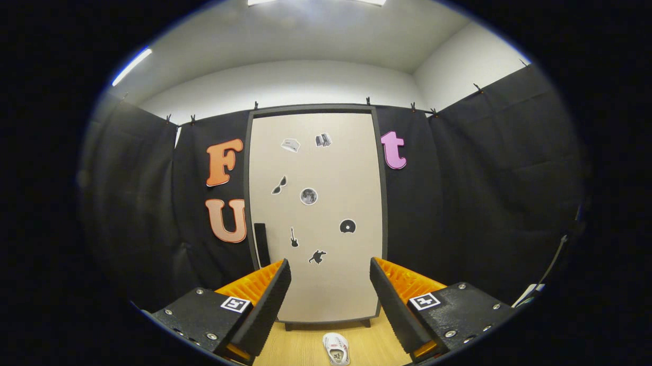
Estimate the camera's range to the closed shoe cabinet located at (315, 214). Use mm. About 406 mm.
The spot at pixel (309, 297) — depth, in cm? That's 37.6 cm.
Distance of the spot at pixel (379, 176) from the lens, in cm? Maybe 41.8 cm.
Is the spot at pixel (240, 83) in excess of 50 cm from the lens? yes
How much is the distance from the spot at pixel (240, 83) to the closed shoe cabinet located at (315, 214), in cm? Best guess: 135.2 cm.
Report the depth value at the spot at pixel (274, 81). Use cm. I'd say 108.8 cm.
